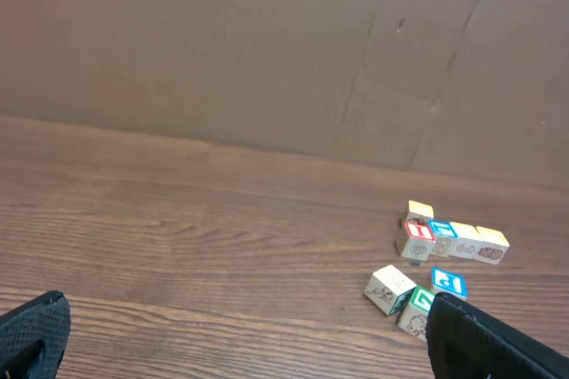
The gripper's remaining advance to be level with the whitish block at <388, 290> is 17 cm.
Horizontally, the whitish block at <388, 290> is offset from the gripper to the right.
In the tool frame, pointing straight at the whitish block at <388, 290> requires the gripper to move down.
